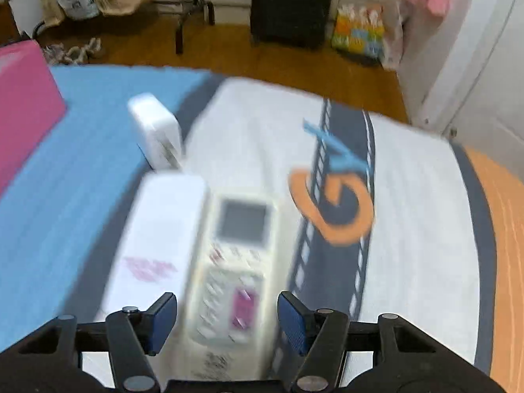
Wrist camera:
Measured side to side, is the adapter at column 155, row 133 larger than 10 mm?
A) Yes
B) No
A
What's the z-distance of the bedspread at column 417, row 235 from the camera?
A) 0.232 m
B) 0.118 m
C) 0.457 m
A
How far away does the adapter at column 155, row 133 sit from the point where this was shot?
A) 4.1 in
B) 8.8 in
B
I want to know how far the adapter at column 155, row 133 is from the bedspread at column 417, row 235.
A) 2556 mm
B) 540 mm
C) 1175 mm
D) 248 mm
D
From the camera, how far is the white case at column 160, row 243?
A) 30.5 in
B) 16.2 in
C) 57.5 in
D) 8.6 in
D
